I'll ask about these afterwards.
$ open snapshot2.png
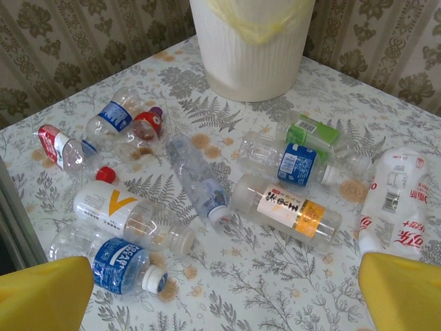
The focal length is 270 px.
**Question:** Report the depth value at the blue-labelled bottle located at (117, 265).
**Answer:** 33.0 cm

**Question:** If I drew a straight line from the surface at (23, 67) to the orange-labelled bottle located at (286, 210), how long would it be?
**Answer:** 66.7 cm

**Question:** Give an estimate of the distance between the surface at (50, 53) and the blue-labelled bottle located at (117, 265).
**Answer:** 57.4 cm

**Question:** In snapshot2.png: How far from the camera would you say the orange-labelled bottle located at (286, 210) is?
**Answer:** 36.8 cm

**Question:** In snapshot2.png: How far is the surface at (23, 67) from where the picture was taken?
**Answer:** 61.6 cm

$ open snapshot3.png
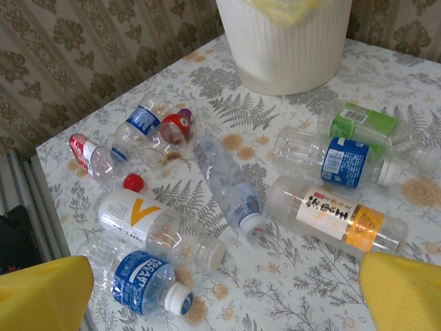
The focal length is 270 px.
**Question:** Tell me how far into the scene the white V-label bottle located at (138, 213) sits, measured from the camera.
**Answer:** 35.0 cm

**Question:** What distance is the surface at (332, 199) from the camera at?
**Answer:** 31.1 cm

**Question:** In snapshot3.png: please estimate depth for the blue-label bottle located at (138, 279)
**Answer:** 29.7 cm

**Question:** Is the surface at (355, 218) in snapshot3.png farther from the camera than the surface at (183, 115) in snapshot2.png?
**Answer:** no

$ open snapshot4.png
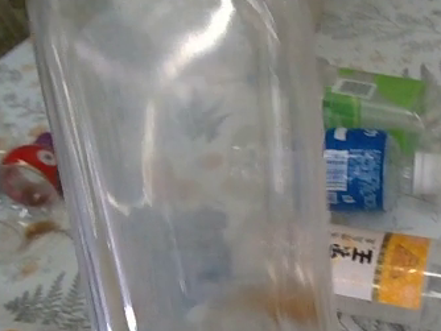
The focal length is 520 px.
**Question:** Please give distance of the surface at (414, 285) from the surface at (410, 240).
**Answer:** 3.1 cm

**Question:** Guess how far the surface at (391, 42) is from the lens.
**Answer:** 53.5 cm

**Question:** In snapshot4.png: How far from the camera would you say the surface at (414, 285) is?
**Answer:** 28.8 cm

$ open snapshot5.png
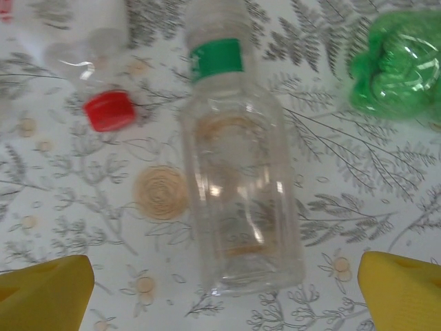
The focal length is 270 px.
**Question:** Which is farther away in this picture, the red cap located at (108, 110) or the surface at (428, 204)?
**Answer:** the surface at (428, 204)

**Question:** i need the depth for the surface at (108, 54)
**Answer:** 19.2 cm

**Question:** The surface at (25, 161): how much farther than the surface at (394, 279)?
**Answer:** 11.4 cm

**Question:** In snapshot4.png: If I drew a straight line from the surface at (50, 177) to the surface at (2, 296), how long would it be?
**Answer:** 10.8 cm

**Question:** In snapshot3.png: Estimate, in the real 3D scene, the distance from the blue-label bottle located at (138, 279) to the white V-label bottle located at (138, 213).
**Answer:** 8.5 cm

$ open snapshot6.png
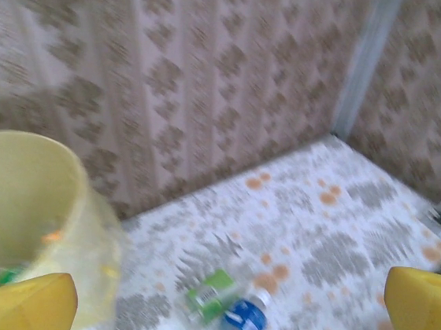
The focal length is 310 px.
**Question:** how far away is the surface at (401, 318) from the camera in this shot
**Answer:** 8.4 cm

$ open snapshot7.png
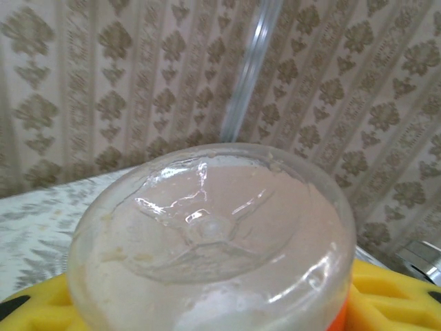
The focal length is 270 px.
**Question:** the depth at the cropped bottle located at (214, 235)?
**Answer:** 7.0 cm

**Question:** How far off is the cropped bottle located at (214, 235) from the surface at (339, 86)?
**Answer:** 71.0 cm

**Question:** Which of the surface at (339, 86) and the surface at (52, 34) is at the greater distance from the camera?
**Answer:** the surface at (339, 86)

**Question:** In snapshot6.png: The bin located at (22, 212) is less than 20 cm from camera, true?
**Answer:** no

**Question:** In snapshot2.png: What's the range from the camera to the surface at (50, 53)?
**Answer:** 63.9 cm

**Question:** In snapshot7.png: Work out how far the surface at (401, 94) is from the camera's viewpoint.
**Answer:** 59.3 cm

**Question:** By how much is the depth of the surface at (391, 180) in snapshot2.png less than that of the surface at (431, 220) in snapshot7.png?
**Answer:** 20.7 cm

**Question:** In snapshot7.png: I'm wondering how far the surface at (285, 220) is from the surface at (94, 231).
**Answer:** 5.0 cm

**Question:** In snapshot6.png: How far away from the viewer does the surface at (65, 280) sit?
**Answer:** 9.0 cm

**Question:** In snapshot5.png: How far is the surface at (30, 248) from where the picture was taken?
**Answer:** 18.8 cm

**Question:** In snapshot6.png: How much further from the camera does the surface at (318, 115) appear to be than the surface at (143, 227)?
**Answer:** 23.4 cm

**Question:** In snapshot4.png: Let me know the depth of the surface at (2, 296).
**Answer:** 44.7 cm

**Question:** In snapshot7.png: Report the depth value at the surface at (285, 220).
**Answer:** 6.9 cm

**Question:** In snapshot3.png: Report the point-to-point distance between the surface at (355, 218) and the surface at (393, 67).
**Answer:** 37.9 cm

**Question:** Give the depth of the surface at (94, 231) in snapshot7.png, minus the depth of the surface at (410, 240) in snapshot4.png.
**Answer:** -23.5 cm

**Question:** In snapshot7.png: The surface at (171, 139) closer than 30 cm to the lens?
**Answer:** no

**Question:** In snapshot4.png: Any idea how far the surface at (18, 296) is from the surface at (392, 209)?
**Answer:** 31.4 cm

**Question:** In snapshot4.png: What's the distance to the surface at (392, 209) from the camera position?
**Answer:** 39.2 cm

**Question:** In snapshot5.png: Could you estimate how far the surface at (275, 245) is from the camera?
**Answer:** 18.8 cm

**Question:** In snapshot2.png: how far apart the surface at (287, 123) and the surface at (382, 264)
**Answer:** 40.7 cm

